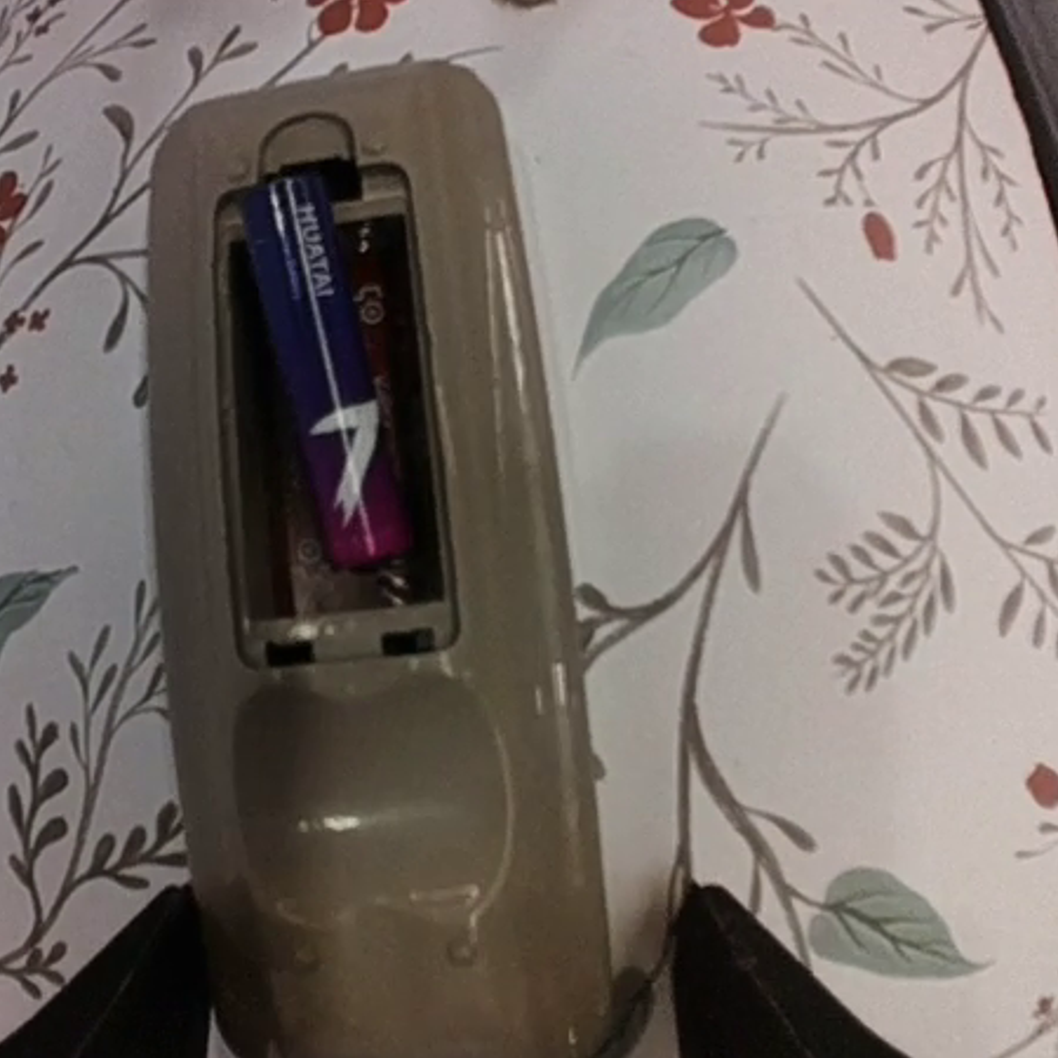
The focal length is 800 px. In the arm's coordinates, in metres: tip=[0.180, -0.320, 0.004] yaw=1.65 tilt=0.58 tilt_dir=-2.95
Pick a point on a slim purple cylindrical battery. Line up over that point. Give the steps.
Slim purple cylindrical battery: pixel (288, 212)
Going straight down, the gripper lands at: (444, 927)
Error right in the picture ≈ -0.015 m
Error up in the picture ≈ 0.084 m
Picture right, in the arm's axes = (cos(yaw), sin(yaw)) = (cos(1.65), sin(1.65)) = (-0.079, 0.997)
Picture up, in the arm's axes = (-sin(yaw), cos(yaw)) = (-0.997, -0.079)
Move = error right × picture right + error up × picture up = -0.015 × (-0.079, 0.997) + 0.084 × (-0.997, -0.079) = (-0.083, -0.022) m
New position = tip + move = (0.180, -0.320) + (-0.083, -0.022) = (0.097, -0.342) m
Distance to move = √((-0.083)² + (-0.022)²) = 0.086 m
Lined up before moving (within 0.02 m)? 0.086 ≥ 0.02, so no
